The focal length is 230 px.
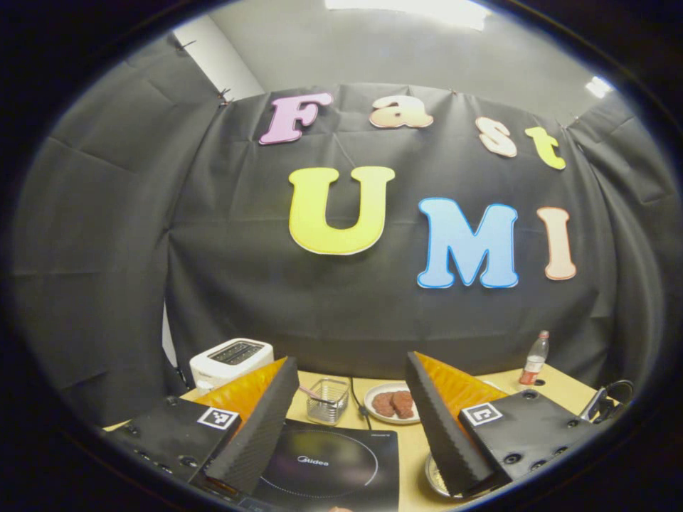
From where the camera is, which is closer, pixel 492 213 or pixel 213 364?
pixel 213 364

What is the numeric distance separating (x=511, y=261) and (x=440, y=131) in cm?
62.7

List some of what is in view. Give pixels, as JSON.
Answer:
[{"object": "cooktop", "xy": [324, 462]}]

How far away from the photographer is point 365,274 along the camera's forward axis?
0.69 m

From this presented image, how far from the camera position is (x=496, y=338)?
1.923 feet

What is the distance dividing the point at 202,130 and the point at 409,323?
1354mm

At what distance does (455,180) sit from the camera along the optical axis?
2.276 ft

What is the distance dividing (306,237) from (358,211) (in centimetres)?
19.4

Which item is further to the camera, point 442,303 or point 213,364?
point 442,303

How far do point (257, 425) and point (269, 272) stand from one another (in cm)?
68.5

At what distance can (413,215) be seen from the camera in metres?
0.69

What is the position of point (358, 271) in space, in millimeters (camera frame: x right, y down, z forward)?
(51, 53, 692)

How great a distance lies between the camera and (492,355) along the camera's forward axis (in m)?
0.58

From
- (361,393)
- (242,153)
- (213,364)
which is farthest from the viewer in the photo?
(242,153)

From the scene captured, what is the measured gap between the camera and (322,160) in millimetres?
761

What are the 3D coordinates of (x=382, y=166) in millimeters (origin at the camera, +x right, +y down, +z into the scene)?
(142, -358, 731)

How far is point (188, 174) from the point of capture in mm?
797

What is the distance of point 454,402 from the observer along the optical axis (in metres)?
0.07
